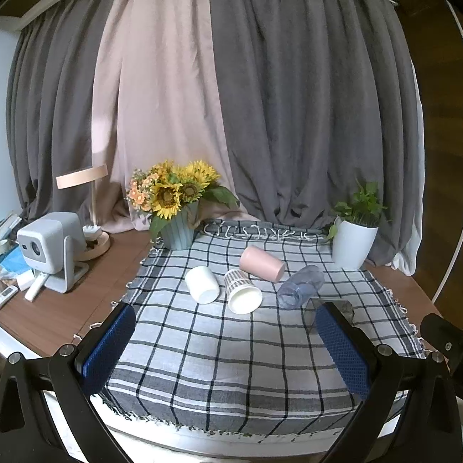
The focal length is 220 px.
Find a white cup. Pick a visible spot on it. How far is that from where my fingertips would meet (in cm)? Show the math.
Where the fingertips would meet: at (225, 298), depth ≈ 13.1 cm
White cup: at (201, 280), depth ≈ 45.8 cm
Ahead = object depth − fingertip depth = 45.8 − 13.1 = 32.7 cm
Right of the fingertips ≈ -5.1 cm
Down from the fingertips ≈ 4.8 cm
Straight-line distance = √(ahead² + right² + down²) = √(32.7² + (-5.1)² + 4.8²) = 33.4 cm
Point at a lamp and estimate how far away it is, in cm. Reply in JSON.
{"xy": [98, 240], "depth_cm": 66.6}
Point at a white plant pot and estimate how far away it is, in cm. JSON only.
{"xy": [353, 240], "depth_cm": 54.6}
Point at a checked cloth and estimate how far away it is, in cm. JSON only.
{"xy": [211, 368], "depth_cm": 32.7}
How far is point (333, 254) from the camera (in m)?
0.64
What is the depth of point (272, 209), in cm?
74.1
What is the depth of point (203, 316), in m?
0.44
